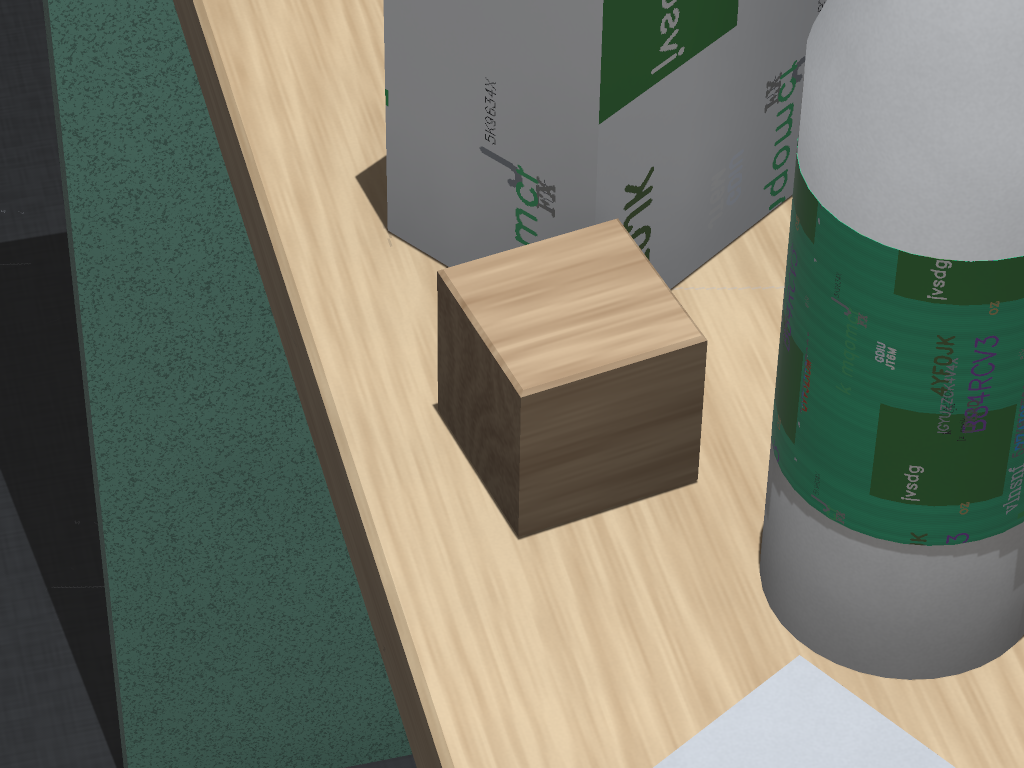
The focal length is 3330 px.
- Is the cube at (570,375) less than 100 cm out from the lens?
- yes
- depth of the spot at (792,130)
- The depth is 78.5 cm.
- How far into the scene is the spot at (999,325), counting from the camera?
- It's roughly 62.2 cm from the lens.
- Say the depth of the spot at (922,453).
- Its depth is about 64.4 cm.
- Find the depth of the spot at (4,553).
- That's 161.2 cm.
